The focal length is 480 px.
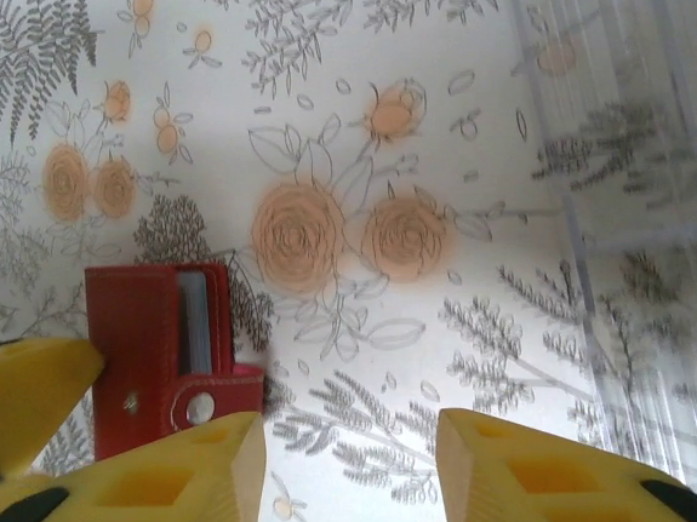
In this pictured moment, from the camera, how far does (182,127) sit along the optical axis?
0.635ft

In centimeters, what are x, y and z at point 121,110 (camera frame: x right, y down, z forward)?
(-10.3, -6.8, 21.2)

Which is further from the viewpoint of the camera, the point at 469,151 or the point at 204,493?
the point at 469,151

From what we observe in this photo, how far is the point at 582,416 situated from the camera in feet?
0.417

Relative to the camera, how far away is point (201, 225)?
0.630ft

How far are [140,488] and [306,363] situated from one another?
3.99 inches

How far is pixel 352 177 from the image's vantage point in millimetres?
156

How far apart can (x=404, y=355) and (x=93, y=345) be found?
0.131 meters

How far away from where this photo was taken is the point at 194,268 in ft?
0.607

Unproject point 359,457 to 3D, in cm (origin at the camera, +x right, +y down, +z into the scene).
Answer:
(0.4, 6.7, 16.3)

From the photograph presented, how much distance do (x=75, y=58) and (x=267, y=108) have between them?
125 millimetres

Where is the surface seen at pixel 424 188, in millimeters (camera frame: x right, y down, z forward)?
(23, -22, 144)

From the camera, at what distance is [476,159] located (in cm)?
13.6

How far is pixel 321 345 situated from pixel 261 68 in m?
0.103

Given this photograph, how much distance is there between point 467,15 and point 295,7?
0.062m

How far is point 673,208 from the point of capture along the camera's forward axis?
0.113 m

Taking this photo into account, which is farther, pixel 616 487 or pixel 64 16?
pixel 64 16

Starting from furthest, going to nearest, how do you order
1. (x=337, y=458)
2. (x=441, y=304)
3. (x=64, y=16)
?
(x=64, y=16)
(x=337, y=458)
(x=441, y=304)

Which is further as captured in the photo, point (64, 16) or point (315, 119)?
point (64, 16)

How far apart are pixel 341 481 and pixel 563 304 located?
98 mm

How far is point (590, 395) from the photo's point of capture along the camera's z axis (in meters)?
0.126

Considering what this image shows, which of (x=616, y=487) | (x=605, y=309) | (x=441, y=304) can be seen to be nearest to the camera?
(x=616, y=487)

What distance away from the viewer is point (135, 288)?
18.3 cm
